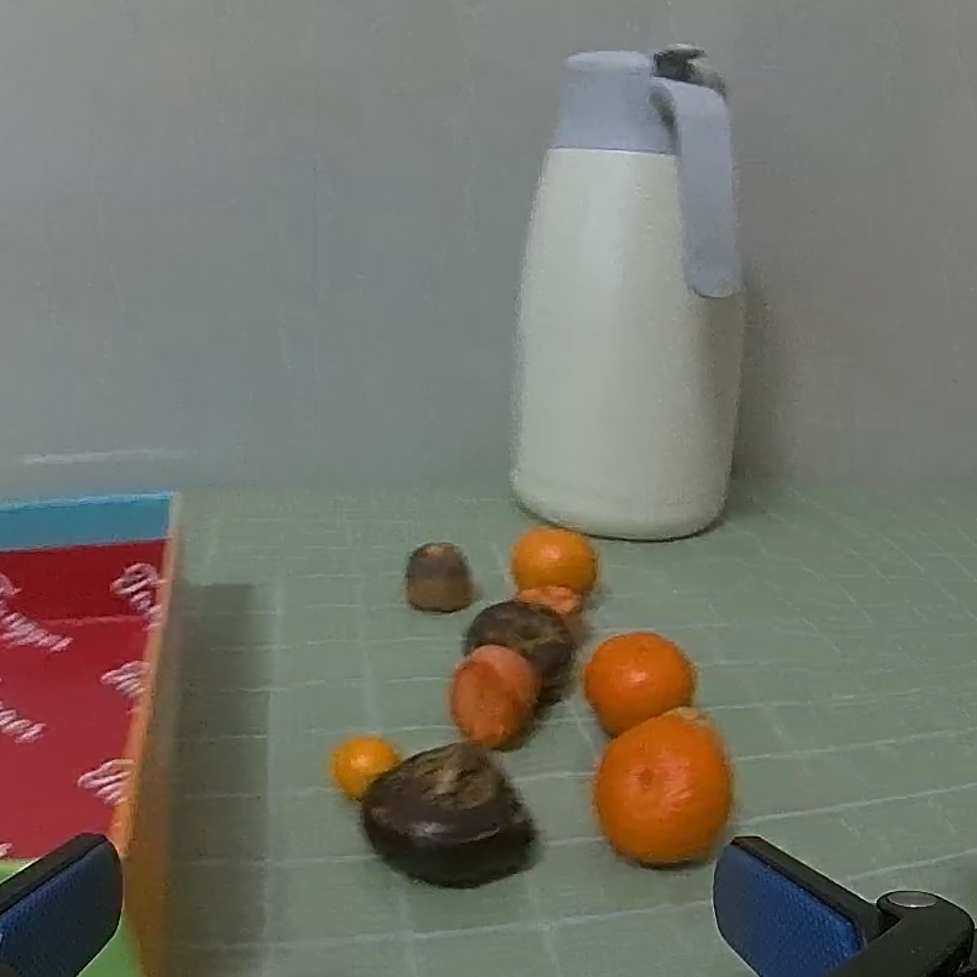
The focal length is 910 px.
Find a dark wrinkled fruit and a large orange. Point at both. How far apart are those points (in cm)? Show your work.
Dark wrinkled fruit: at (445, 818), depth ≈ 24.8 cm
Large orange: at (661, 792), depth ≈ 24.8 cm
Gap across the image ≈ 6.2 cm
Depth gap = 24.8 - 24.8 = 0.0 cm
Total distance = sqrt(gap across the image^2 + depth gap^2) = sqrt(6.2^2 + 0.0^2) = 6.2 cm
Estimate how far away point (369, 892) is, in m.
0.254
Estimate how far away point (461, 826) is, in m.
0.247
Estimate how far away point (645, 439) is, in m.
0.466
